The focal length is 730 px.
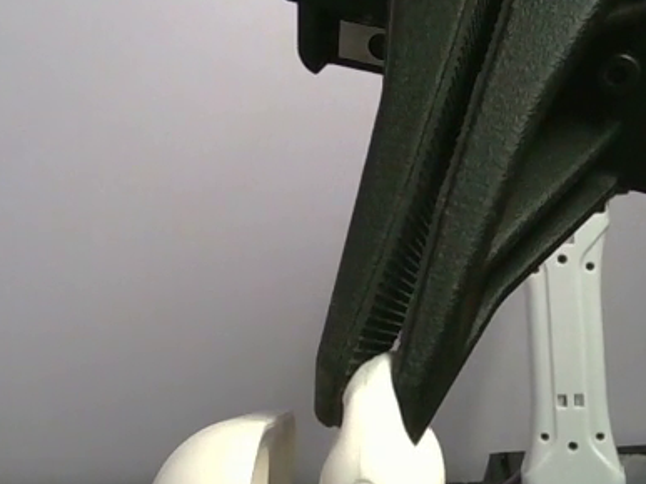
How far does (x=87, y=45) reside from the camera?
0.789 meters

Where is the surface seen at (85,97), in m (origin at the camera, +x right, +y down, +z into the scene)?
(-0.257, -0.157, 0.802)

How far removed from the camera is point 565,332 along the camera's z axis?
46.0cm

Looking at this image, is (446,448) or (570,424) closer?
(570,424)

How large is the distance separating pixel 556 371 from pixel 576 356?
0.016m

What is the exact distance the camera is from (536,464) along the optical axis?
460 millimetres

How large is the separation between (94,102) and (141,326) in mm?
257

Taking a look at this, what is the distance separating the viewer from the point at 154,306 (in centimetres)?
84.2

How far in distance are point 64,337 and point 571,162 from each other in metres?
0.835

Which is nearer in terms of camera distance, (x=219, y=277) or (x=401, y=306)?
(x=401, y=306)

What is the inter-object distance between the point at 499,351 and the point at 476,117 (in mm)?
748

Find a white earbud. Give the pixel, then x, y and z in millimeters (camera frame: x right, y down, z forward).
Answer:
[381, 476], at (6, 26, 79)

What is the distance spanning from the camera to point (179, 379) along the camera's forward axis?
2.806 ft

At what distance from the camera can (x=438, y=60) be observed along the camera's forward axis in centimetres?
8.8

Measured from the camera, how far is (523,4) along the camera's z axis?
0.086 m

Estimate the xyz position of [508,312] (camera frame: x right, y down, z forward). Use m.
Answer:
(0.203, 0.077, 0.786)

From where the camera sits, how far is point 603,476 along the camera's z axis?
0.450 m

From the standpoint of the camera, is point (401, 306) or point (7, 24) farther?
point (7, 24)
